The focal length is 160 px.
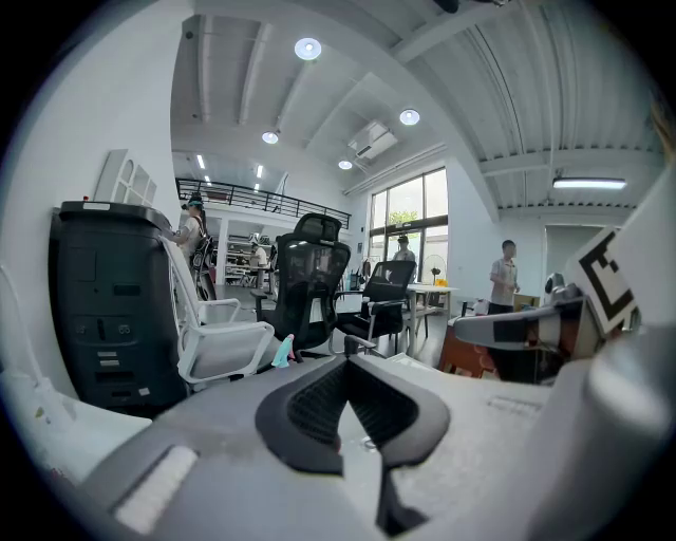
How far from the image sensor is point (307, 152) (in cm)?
514.0

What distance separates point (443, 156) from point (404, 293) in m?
4.512

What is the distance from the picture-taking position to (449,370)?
1.443 metres

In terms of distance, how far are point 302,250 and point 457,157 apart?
2091 mm

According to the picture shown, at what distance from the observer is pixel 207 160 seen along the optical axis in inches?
144.87

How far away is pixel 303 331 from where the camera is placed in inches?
35.58

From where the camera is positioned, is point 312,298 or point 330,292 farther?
point 330,292

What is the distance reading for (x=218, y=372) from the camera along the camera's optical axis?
1.586ft

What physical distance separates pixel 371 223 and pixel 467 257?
11.722ft

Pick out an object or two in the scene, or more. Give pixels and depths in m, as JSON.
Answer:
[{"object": "bottle", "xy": [283, 353], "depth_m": 0.317}]

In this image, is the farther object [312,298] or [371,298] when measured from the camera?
[371,298]

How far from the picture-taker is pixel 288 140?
181.47 inches

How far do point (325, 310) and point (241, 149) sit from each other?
616.0cm

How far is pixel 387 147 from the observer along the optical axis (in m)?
4.156

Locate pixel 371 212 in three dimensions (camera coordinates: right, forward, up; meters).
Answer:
(1.188, 5.768, 2.280)

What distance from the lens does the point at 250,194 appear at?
4.937 m

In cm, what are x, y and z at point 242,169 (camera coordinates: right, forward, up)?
(-336.0, 441.2, 356.5)

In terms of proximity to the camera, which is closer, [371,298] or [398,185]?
[371,298]
